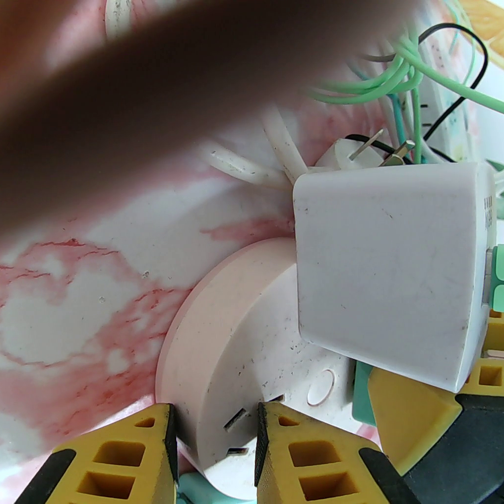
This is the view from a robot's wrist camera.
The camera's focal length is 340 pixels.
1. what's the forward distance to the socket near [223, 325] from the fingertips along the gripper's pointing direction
8 mm
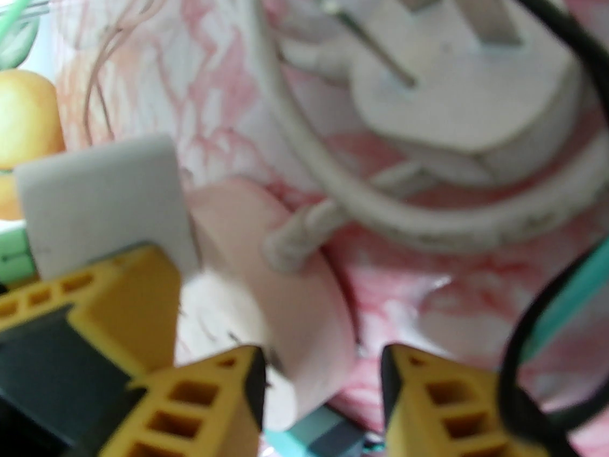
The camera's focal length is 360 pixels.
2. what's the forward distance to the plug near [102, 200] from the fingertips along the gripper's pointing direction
13 mm
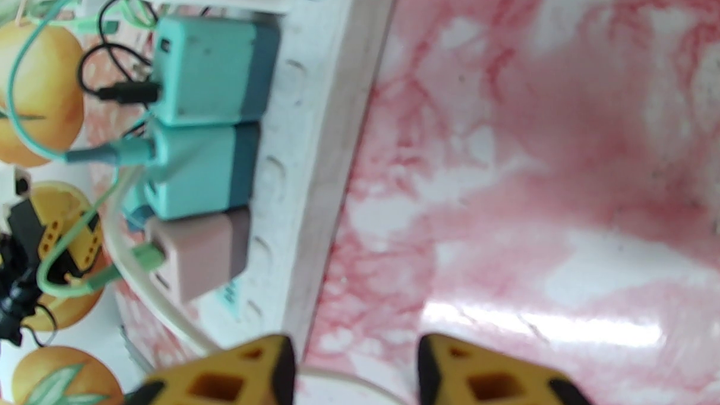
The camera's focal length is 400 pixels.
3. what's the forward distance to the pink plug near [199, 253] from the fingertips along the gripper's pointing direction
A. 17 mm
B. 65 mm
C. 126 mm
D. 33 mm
B
